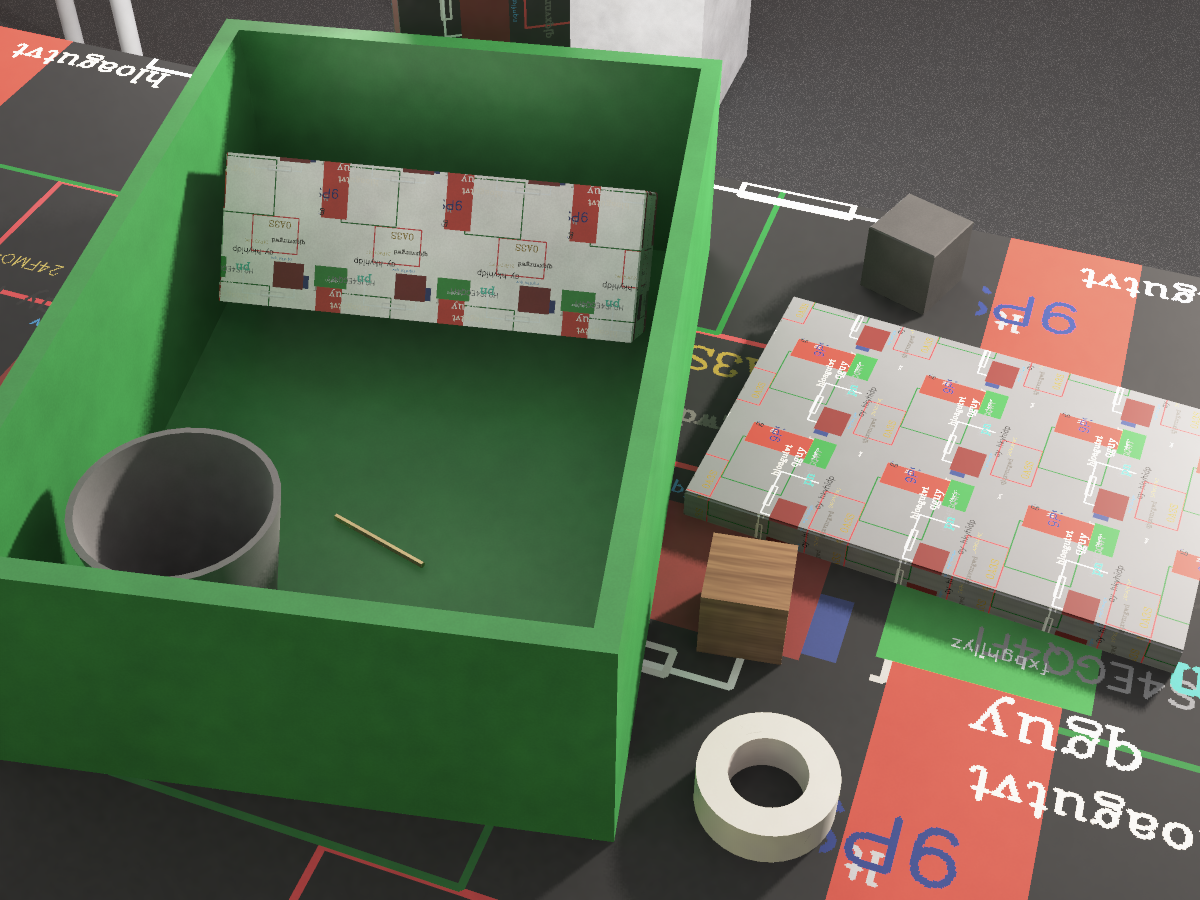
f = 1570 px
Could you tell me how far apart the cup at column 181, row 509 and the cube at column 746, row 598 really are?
approximately 24.7 centimetres
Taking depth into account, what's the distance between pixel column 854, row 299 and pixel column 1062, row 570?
approximately 21.6 centimetres
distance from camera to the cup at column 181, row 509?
approximately 68.1 centimetres
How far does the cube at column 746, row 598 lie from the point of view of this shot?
approximately 65.4 centimetres
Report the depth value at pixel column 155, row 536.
approximately 68.1 centimetres
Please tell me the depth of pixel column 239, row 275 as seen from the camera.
approximately 77.3 centimetres
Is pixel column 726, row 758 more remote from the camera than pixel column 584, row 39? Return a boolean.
false
